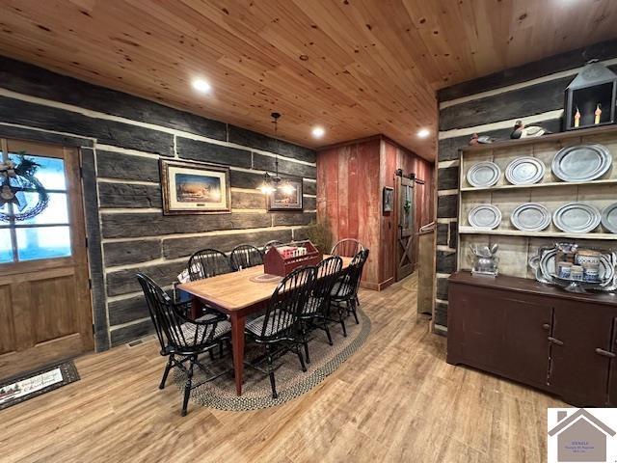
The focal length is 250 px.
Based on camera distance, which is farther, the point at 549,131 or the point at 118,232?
the point at 118,232

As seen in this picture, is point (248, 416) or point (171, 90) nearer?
point (248, 416)

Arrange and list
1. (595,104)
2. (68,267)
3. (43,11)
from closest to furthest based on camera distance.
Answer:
(43,11) < (595,104) < (68,267)

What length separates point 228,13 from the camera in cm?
162

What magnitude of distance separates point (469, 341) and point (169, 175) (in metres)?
3.61

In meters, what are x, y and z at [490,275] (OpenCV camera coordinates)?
(1.68, 0.41, 2.31)

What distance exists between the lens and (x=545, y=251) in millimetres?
2141

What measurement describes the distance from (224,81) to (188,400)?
2815mm

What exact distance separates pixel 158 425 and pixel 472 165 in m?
3.44

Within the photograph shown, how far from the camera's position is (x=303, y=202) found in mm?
4891

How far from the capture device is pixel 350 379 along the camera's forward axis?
7.06ft

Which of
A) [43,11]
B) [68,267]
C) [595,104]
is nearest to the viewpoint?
[43,11]

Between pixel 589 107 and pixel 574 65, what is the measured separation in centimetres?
39

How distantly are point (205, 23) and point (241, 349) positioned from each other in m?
2.35

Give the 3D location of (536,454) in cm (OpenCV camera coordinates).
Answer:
(132, 130, 145)

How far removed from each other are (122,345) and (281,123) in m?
3.42

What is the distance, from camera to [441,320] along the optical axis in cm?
286

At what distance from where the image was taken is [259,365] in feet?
7.66

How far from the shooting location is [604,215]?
1.97 m

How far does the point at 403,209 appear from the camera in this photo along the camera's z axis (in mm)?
5211

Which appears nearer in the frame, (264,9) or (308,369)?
(264,9)

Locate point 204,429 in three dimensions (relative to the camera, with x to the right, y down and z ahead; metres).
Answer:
(-0.69, 1.33, 1.67)

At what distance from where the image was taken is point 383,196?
4402 mm
